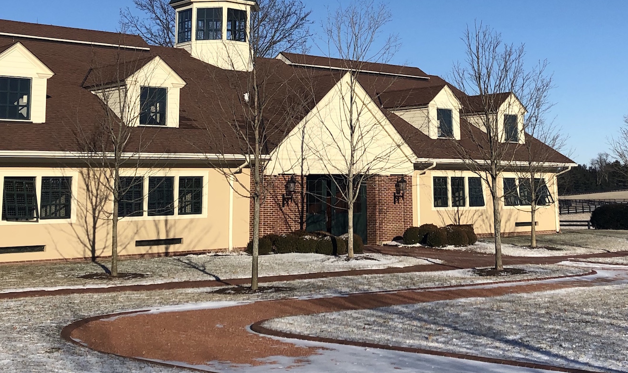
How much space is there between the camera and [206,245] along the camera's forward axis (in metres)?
25.3

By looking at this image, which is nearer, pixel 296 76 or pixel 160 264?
pixel 160 264

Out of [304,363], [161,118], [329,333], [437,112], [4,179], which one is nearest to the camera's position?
[304,363]

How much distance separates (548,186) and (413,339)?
2460 centimetres

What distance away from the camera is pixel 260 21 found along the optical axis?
62.3 ft

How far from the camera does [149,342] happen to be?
438 inches

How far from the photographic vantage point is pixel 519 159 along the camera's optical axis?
32458 mm

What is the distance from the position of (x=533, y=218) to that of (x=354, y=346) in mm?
19785

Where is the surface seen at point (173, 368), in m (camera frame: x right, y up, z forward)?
(-1.64, -2.12, 9.26)

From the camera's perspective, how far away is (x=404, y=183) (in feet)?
95.4

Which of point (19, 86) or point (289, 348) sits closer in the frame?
point (289, 348)

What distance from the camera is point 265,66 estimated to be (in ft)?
88.0

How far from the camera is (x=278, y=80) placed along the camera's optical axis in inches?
1166

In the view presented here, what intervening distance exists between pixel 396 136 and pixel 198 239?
8.37 m

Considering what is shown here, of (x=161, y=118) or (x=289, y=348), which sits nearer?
(x=289, y=348)

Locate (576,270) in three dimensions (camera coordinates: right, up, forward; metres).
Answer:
(7.18, -2.28, 21.89)

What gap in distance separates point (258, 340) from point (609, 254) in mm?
19060

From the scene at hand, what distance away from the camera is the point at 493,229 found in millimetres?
33221

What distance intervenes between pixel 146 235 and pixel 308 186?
654cm

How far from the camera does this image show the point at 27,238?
21712 mm

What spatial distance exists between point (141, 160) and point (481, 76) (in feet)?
33.3

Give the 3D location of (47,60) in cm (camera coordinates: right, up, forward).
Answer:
(-917, 434, 2650)

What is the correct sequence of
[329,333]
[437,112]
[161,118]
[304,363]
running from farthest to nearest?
[437,112] → [161,118] → [329,333] → [304,363]
